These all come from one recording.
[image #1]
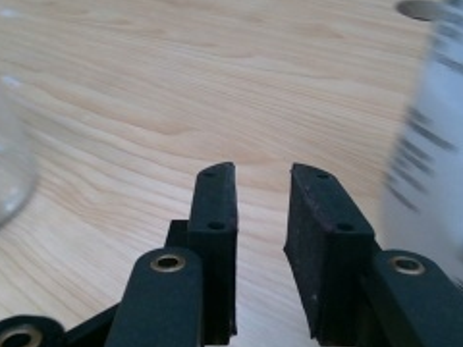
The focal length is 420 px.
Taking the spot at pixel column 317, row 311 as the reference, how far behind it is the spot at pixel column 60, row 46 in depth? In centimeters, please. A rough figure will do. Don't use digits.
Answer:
Twenty-four centimetres.
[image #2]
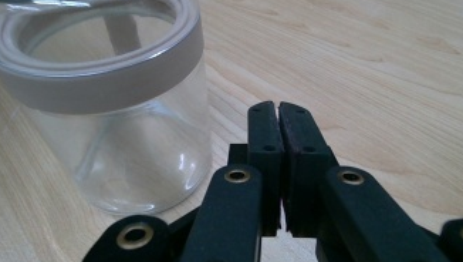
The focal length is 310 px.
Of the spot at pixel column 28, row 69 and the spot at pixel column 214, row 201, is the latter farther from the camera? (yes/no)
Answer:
No.
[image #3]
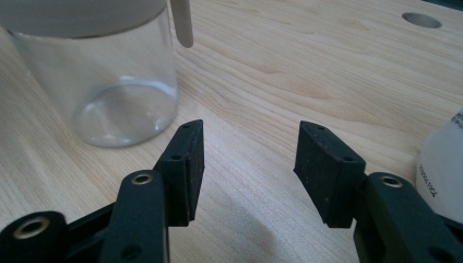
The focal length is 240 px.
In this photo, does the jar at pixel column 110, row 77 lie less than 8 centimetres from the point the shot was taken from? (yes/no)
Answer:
No.
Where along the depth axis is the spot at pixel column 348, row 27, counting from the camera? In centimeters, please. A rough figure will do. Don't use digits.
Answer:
Twenty-nine centimetres.
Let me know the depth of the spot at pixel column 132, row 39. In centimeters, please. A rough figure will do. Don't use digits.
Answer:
Thirteen centimetres.
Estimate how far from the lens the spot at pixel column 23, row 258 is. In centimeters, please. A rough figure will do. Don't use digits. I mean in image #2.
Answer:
Fifteen centimetres.
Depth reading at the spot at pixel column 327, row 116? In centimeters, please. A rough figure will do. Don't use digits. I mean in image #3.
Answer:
Eighteen centimetres.
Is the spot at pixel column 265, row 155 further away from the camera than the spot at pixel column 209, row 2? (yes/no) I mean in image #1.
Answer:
No.
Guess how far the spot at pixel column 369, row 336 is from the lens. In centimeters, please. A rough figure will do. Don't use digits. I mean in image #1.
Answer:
Seven centimetres.
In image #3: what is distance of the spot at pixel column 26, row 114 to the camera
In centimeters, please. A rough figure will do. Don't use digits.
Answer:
Seventeen centimetres.
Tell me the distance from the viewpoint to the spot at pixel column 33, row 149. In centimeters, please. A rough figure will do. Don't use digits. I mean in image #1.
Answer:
Twenty-three centimetres.
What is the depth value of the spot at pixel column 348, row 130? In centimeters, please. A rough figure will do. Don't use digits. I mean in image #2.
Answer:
Twenty centimetres.
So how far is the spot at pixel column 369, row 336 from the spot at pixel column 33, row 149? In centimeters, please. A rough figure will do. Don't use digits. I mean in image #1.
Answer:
Twenty-one centimetres.
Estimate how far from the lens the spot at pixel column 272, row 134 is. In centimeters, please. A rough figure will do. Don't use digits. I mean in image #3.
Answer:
Seventeen centimetres.
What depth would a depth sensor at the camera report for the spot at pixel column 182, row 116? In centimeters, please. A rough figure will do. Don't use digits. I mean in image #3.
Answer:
Eighteen centimetres.
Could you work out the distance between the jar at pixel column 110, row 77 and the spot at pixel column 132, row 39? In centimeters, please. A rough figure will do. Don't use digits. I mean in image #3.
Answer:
Two centimetres.
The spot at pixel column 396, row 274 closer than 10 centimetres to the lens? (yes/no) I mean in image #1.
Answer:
Yes.
